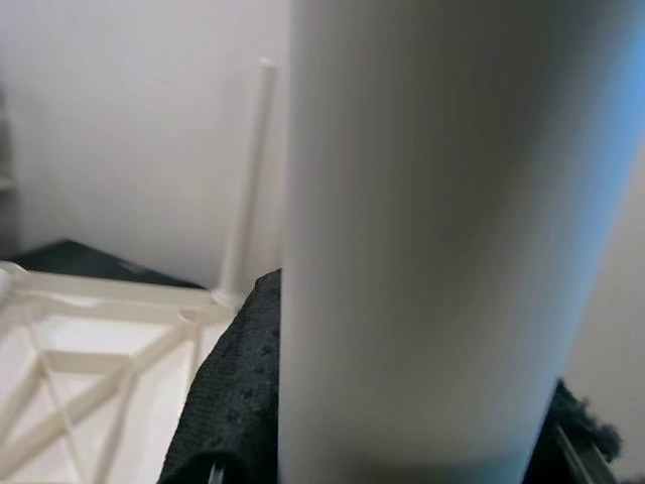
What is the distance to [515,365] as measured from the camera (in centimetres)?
6.1

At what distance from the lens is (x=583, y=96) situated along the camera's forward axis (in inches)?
1.88

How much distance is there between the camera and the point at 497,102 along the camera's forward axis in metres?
0.047

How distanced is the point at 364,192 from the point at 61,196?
0.890 m

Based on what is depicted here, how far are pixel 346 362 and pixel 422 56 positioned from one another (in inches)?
1.68

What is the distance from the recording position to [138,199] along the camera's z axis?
73.7cm

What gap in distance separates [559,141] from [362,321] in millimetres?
34

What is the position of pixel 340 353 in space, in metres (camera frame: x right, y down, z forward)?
(0.002, 0.017, 0.062)

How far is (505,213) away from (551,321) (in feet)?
0.071

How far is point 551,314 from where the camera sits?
0.060 m

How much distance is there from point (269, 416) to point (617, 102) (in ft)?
0.209

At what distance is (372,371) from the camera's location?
0.061 meters

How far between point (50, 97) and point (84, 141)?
0.095 meters

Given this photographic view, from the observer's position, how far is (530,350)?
6.1cm

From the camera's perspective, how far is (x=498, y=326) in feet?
0.189

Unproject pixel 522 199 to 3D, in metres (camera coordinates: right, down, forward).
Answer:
(0.024, -0.005, 0.051)

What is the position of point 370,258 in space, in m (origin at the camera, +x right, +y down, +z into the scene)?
(0.006, 0.002, 0.055)

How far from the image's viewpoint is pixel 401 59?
47mm
